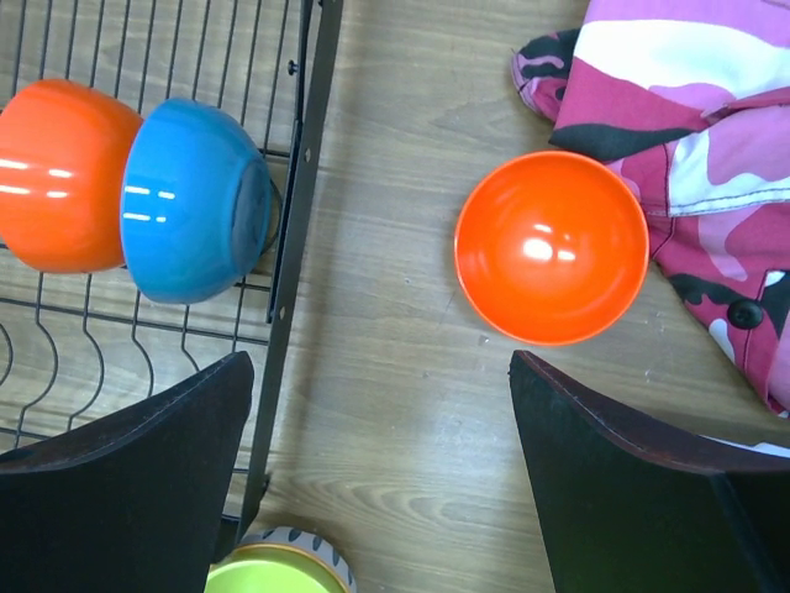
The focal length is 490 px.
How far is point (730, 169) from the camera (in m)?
0.257
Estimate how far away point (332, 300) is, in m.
0.344
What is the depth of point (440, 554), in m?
0.349
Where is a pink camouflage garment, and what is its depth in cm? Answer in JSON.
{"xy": [668, 92], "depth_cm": 27.7}
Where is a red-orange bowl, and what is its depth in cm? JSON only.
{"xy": [552, 250], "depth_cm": 30.5}
